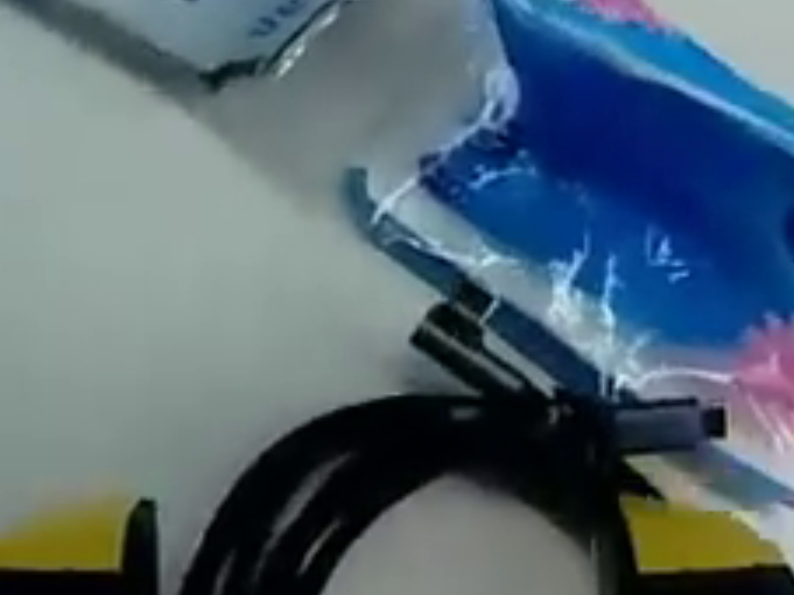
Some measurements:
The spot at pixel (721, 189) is 0.026 m above the table.
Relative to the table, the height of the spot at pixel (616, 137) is 0.025 m.
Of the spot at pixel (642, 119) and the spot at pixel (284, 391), the spot at pixel (642, 119) is higher.
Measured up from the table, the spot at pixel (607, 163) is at 0.018 m.
